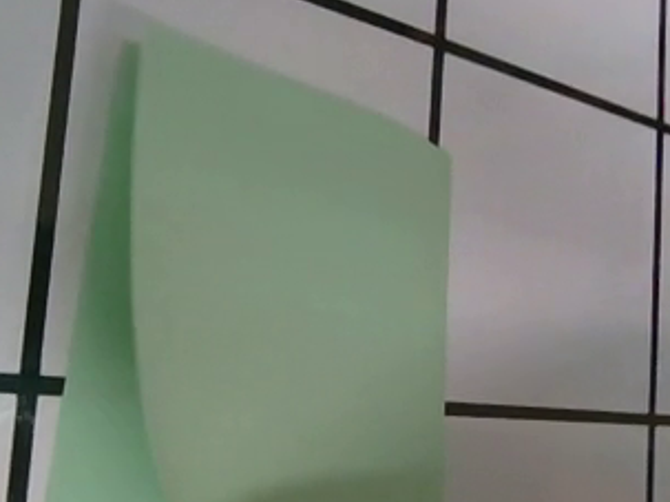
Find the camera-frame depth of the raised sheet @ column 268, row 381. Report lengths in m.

Approximately 0.205 meters.

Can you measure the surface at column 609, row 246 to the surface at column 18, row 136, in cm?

They're about 18.2 centimeters apart.

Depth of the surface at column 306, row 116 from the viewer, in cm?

I'd estimate 21.8 centimeters.

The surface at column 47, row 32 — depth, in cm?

The depth is 18.5 centimeters.

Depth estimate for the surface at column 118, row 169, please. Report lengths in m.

It's 0.190 meters away.

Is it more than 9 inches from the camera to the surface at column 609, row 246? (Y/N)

Y.

